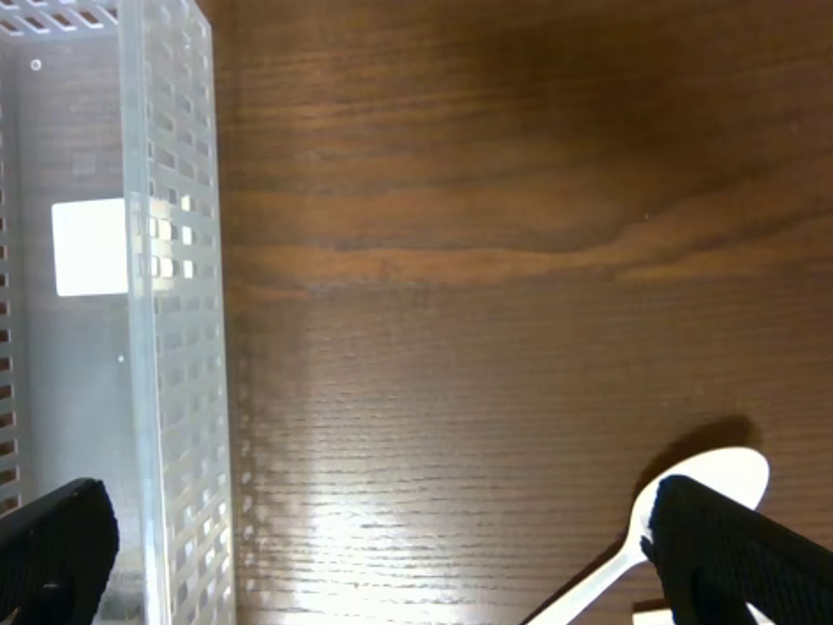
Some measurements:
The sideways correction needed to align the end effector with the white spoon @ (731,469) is 14.9 centimeters right.
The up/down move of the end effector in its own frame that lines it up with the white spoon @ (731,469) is 8.5 centimeters down.
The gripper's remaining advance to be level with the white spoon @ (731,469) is 11.7 centimeters.
